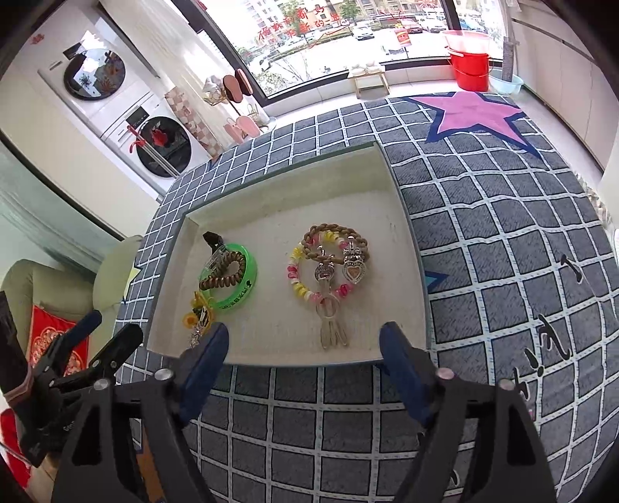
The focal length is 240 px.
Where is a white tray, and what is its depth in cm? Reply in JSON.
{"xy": [349, 189], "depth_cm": 24.3}
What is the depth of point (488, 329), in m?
0.13
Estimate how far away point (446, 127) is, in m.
0.23
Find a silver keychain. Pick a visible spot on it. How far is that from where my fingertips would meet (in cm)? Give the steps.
Where the fingertips would meet: pixel (305, 330), depth ≈ 12.9 cm
Silver keychain: pixel (332, 332), depth ≈ 17.9 cm
Ahead = object depth - fingertip depth = 17.9 - 12.9 = 5.0 cm
Right of the fingertips ≈ 2.1 cm
Down from the fingertips ≈ 1.6 cm
Distance = √(ahead² + right² + down²) = √(5.0² + 2.1² + 1.6²) = 5.7 cm
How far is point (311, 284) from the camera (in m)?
0.20
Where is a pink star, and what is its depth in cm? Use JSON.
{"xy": [465, 110], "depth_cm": 23.0}
